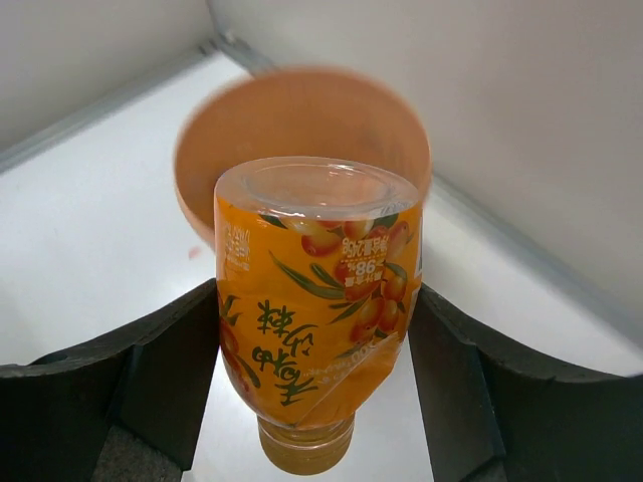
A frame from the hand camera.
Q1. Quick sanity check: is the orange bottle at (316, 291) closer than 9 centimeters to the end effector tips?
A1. yes

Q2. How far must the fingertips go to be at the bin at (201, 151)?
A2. 11.7 inches

